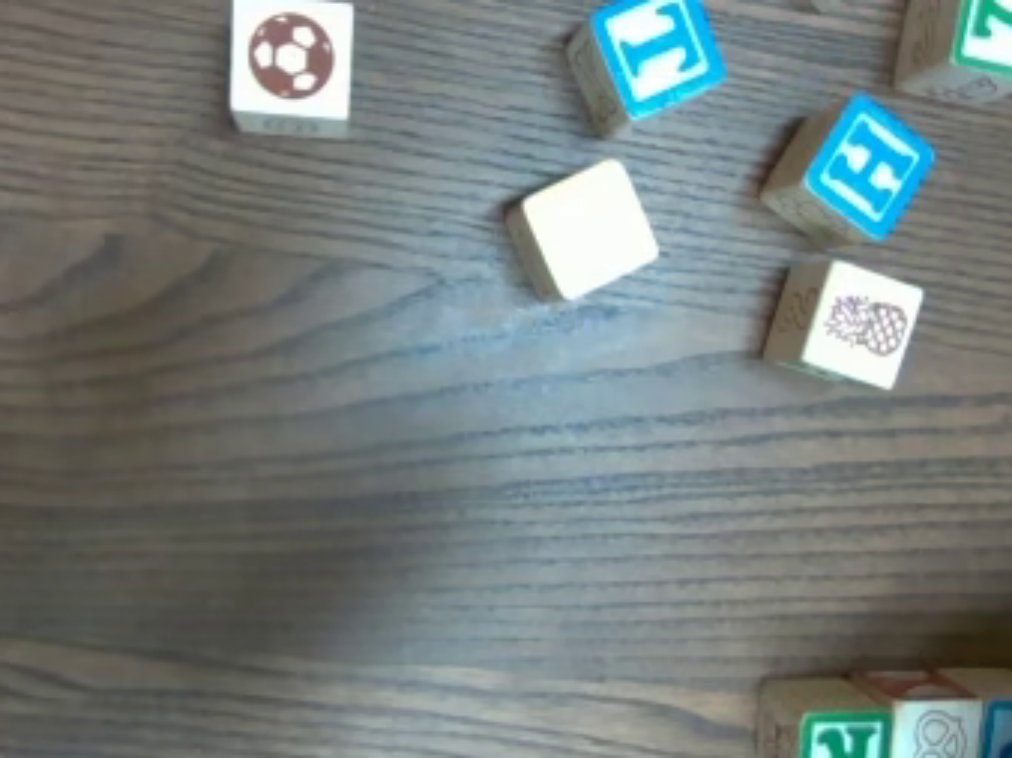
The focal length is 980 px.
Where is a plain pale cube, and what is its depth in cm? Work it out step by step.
Position in the image: (585, 229)
Endpoints: (554, 184), (605, 286)
Size in the image = √((605 - 554)² + (286 - 184)²) = 114 px
Real size ≈ 3.0 cm
Depth = focal length × real size / size in the image = 980 × 3.0 / 114 = 25.8 cm
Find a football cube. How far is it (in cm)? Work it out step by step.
Position in the image: (291, 61)
Endpoints: (232, 62), (351, 62)
Size in the image = 351 - 232 = 119 px
Real size ≈ 3.0 cm
Depth = focal length × real size / size in the image = 980 × 3.0 / 119 = 24.7 cm
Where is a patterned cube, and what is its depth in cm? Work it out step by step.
Position in the image: (845, 319)
Endpoints: (779, 302), (907, 345)
Size in the image = √((907 - 779)² + (345 - 302)²) = 135 px
Real size ≈ 3.9 cm
Depth = focal length × real size / size in the image = 980 × 3.9 / 135 = 28.3 cm
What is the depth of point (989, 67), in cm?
27.5
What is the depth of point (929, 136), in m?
0.307
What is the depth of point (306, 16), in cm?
24.8
